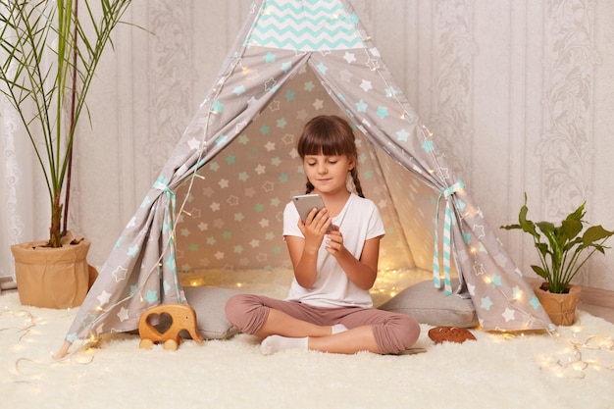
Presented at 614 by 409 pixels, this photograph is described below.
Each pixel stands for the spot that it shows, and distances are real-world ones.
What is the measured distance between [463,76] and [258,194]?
1.10 m

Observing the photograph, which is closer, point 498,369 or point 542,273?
point 498,369

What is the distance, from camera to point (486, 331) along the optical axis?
2.28 m

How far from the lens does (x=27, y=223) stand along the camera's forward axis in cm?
308

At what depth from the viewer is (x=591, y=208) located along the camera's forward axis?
2.84 m

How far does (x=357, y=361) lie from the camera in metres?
1.93

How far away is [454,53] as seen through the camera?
123 inches

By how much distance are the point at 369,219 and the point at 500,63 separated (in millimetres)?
1243

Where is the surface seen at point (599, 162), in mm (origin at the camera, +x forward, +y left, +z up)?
(2809, -1228, 177)

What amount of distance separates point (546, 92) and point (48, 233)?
236 centimetres

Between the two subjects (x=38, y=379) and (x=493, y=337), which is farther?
(x=493, y=337)

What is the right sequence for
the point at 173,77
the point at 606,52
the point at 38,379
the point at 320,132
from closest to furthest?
1. the point at 38,379
2. the point at 320,132
3. the point at 606,52
4. the point at 173,77

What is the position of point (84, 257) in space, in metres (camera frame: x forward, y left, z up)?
(2.74, 0.91, -0.22)

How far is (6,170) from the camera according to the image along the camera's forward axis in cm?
304

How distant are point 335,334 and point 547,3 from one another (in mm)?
1778

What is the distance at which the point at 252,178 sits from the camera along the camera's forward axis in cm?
296

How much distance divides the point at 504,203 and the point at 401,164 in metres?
0.99

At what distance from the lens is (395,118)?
86.4 inches

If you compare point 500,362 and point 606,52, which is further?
point 606,52

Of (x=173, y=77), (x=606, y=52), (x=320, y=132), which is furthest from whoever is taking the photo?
(x=173, y=77)

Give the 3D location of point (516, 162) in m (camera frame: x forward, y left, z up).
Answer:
(3.01, -0.94, 0.19)

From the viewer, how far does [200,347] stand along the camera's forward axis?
2113mm

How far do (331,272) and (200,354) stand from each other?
1.62 feet
